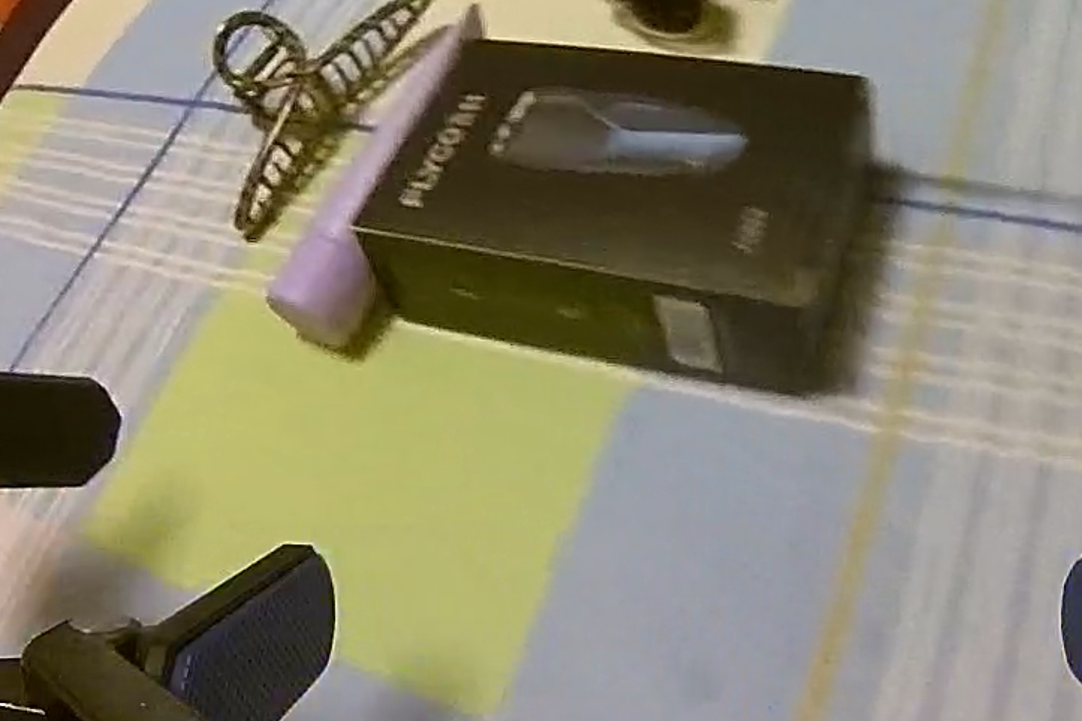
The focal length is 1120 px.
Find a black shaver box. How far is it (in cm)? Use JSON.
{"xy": [647, 208], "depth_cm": 27.7}
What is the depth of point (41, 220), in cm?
38.0
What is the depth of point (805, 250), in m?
0.26
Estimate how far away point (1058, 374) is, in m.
0.28
